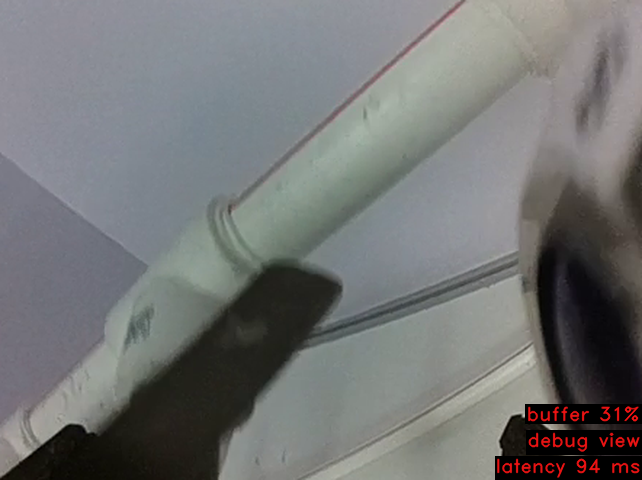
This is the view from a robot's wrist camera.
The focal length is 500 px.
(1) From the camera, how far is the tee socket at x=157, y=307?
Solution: 13.3 cm
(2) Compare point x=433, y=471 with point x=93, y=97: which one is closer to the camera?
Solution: Point x=433, y=471
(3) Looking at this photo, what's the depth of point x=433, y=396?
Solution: 56.1 cm
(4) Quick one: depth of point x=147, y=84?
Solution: 53.8 cm
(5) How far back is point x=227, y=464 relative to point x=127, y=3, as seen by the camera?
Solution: 32.8 cm
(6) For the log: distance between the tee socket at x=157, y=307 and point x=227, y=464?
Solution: 75.7 cm
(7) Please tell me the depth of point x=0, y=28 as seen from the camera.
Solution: 50.3 cm
